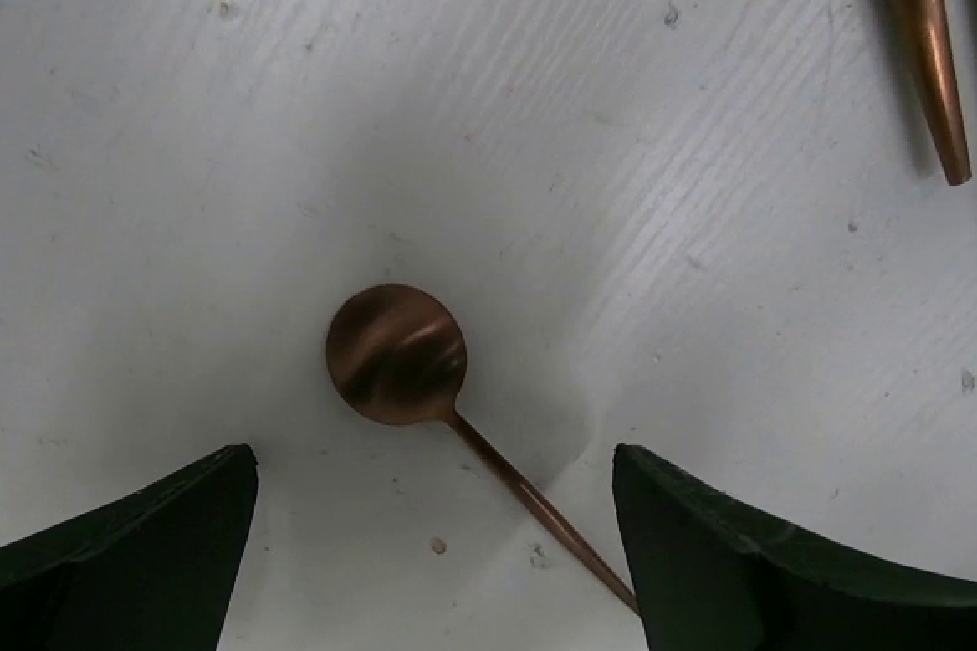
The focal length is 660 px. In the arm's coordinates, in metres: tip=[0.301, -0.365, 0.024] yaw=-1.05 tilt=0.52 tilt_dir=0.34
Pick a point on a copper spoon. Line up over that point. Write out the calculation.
Copper spoon: at (397, 353)
Going straight down, the gripper lands at: (427, 446)
Gap right in the picture ≈ -0.007 m
Gap up in the picture ≈ 0.026 m
Picture right, in the arm's axes = (cos(yaw), sin(yaw)) = (cos(-1.05), sin(-1.05)) = (0.498, -0.867)
Picture up, in the arm's axes = (-sin(yaw), cos(yaw)) = (0.867, 0.498)
Move = gap right × picture right + gap up × picture up = -0.007 × (0.498, -0.867) + 0.026 × (0.867, 0.498) = (0.019, 0.019) m
Goal = tip + move = (0.301, -0.365) + (0.019, 0.019) = (0.320, -0.346) m
Distance to move = √(0.019² + 0.019²) = 0.027 m
Lined up already (within 0.02 m)? 0.027 ≥ 0.02, so no
